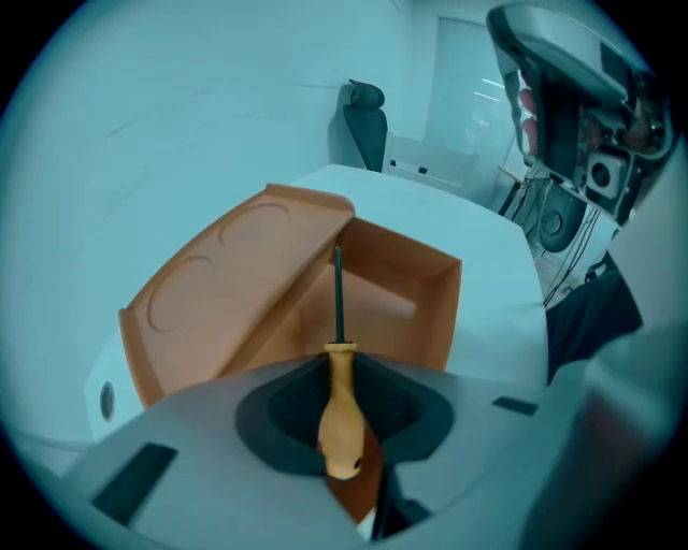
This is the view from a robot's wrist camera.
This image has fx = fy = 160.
### Locate the box and estimate the distance from the camera (metres). Answer in JSON.
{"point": [392, 288], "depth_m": 0.19}

### From the camera's point of view, is point (424, 257) more than 0.29 m away? Answer in JSON.
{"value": false}

